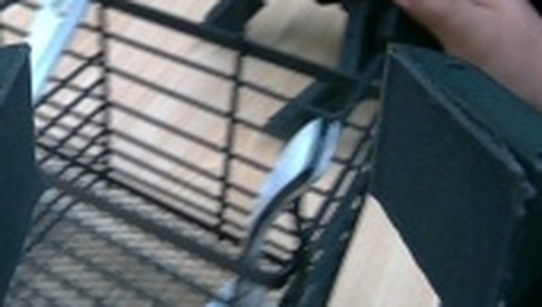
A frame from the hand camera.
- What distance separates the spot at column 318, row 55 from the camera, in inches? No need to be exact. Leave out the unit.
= 17
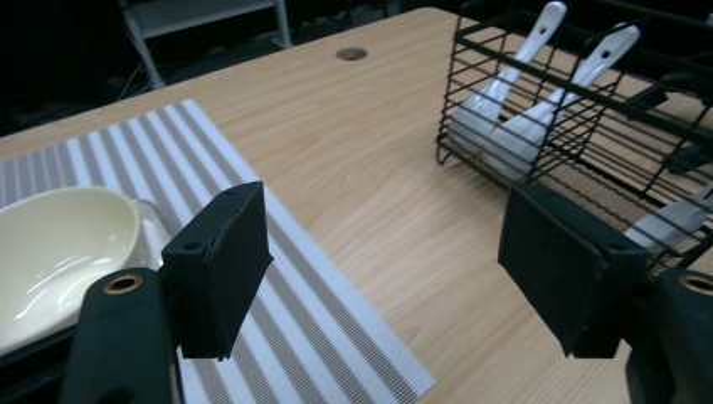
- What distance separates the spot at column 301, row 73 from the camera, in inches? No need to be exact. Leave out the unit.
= 21
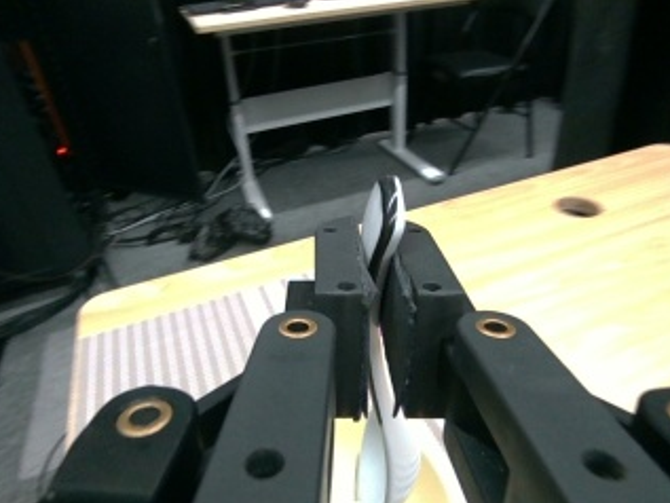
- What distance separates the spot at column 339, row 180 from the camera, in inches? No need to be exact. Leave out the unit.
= 83
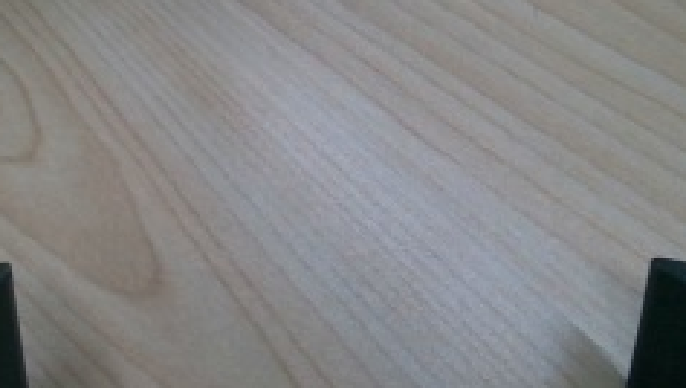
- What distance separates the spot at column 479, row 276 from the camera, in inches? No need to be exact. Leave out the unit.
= 5
